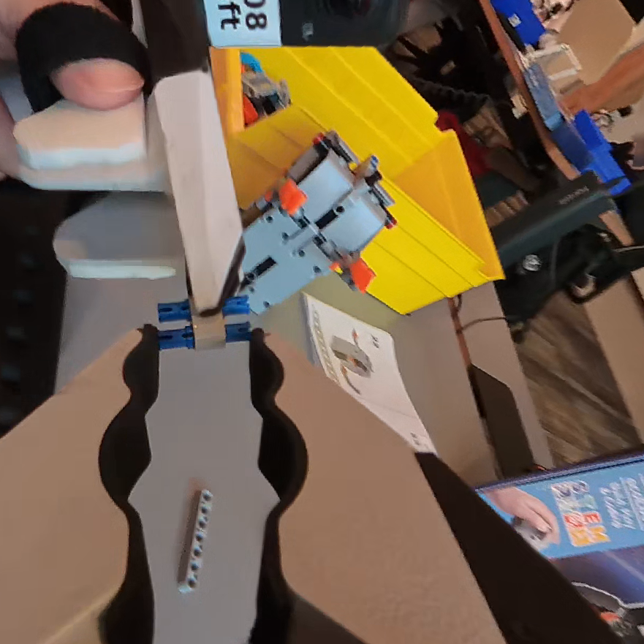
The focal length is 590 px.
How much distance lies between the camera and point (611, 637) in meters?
0.070

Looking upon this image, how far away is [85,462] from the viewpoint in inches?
3.34

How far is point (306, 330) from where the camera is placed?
0.486 metres

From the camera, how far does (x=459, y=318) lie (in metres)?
0.777

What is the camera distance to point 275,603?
0.070 m

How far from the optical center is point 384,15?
0.816 ft

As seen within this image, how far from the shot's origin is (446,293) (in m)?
0.610

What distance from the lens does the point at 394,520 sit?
82 millimetres
